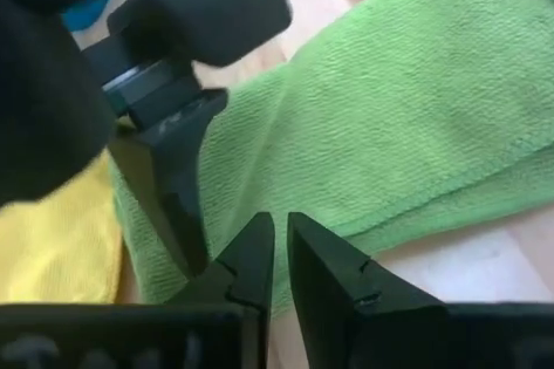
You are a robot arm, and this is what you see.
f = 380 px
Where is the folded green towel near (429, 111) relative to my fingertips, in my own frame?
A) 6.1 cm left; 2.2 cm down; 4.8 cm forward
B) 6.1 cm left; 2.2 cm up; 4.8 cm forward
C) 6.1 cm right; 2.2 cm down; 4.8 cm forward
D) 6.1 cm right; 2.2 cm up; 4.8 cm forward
D
